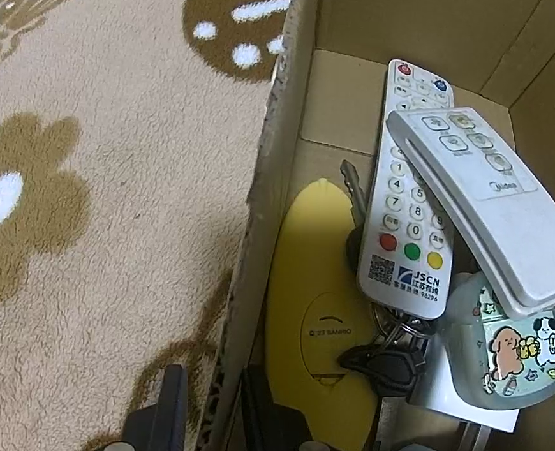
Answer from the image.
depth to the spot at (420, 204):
17 cm.
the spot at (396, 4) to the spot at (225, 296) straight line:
17 cm.
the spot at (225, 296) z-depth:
18 cm.
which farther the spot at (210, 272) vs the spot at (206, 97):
The spot at (206, 97).
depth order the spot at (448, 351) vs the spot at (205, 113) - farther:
The spot at (205, 113).
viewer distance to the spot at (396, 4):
18 cm.
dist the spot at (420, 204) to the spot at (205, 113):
12 cm.
